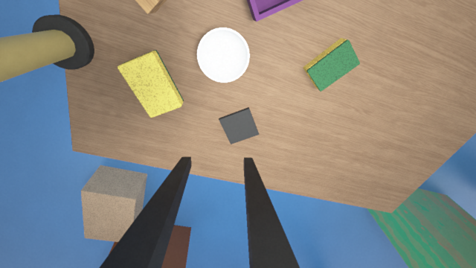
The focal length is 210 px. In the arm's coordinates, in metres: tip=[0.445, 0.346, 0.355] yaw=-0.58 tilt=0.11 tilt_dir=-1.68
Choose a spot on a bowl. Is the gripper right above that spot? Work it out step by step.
Bowl: pixel (223, 54)
Spot straight below the gripper: (221, 56)
Gap right in the image ~ 0.005 m
Gap up in the image ~ 0.003 m
Image right, in the arm's axes = (cos(yaw), sin(yaw)) = (cos(-0.58), sin(-0.58)) = (0.836, -0.548)
Image up, in the arm's axes = (-sin(yaw), cos(yaw)) = (0.548, 0.836)
Move = gap right * image right + gap up * image up = 0.005 * (0.836, -0.548) + 0.003 * (0.548, 0.836) = (0.006, 0.000) m
Target = tip + move = (0.445, 0.346) + (0.006, 0.000) = (0.451, 0.346) m
Distance to move = sqrt(0.006**2 + 0.000**2) = 0.006 m
Lined up (within 0.02 m)? 0.006 < 0.02, so yes
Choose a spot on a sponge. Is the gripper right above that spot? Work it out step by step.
Sponge: pixel (152, 83)
Spot straight below the gripper: (221, 56)
Gap right in the image ~ -0.134 m
Gap up in the image ~ -0.046 m
Image right, in the arm's axes = (cos(yaw), sin(yaw)) = (cos(-0.58), sin(-0.58)) = (0.836, -0.548)
Image up, in the arm's axes = (-sin(yaw), cos(yaw)) = (0.548, 0.836)
Move = gap right * image right + gap up * image up = -0.134 * (0.836, -0.548) + (-0.046) * (0.548, 0.836) = (-0.137, 0.035) m
Target = tip + move = (0.445, 0.346) + (-0.137, 0.035) = (0.308, 0.381) m
Distance to move = sqrt((-0.137)**2 + 0.035**2) = 0.141 m
Lined up (within 0.02 m)? 0.141 >= 0.02, so no
